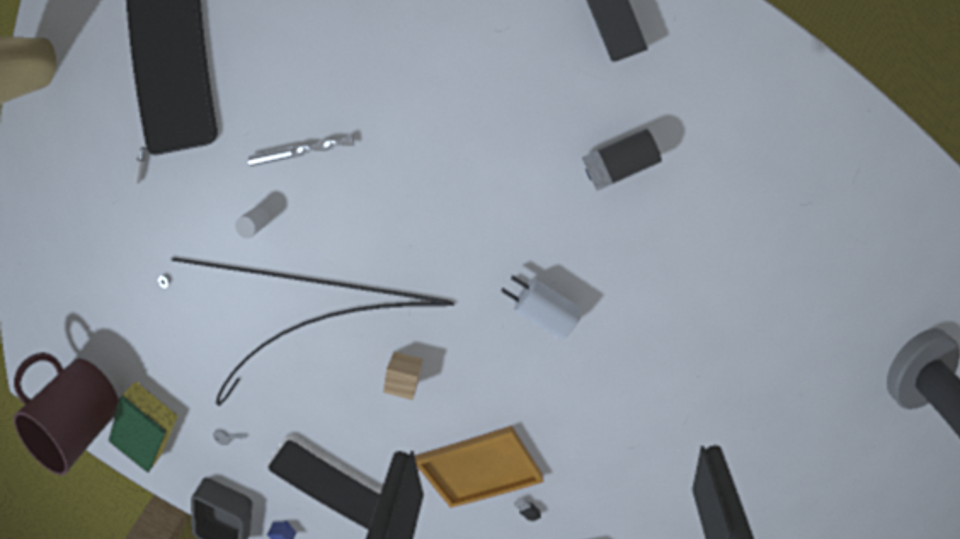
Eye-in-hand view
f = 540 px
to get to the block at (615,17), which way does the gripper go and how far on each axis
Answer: Right 1.6 inches, then up 5.4 inches, then forward 9.4 inches
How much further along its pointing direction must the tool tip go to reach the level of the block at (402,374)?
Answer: 8.9 inches
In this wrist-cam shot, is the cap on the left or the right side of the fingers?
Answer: Left
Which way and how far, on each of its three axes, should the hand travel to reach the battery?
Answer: Right 1.8 inches, then up 1.7 inches, then forward 9.2 inches
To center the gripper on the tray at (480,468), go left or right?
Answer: Left
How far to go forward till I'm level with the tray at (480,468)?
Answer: 9.9 inches
